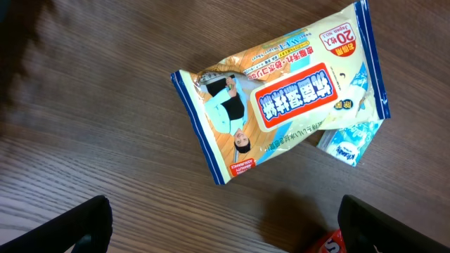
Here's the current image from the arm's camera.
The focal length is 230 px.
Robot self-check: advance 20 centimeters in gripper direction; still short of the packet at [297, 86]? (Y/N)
N

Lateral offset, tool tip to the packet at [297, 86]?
right 0.078 meters

